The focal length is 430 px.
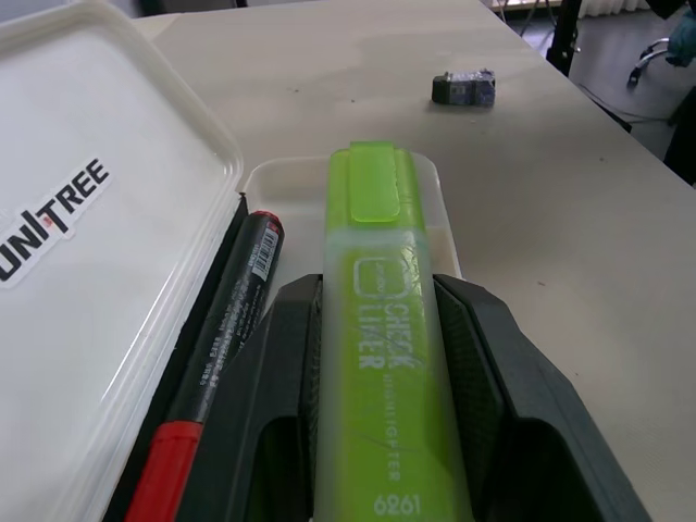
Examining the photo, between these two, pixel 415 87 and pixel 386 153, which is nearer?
pixel 386 153

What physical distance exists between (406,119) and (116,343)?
232mm

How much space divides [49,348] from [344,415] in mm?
84

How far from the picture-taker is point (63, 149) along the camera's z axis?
13.5 cm

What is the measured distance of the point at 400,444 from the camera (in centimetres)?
6.7

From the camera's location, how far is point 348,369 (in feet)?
0.249

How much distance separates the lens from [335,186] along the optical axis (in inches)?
4.42

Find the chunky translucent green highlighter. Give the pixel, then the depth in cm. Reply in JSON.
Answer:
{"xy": [377, 326], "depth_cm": 8.1}

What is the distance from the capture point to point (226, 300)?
15.0 cm

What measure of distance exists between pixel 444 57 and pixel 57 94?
32.7cm

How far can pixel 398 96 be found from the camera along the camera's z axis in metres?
0.322

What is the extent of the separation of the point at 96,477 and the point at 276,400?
76mm

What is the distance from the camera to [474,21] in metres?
0.459

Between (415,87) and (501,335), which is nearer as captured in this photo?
(501,335)

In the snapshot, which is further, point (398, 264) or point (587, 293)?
point (587, 293)

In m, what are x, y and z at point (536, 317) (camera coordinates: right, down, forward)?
(0.068, 0.020, 0.154)

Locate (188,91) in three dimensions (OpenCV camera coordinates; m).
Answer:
(-0.072, -0.078, 0.195)

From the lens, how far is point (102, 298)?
0.414 feet
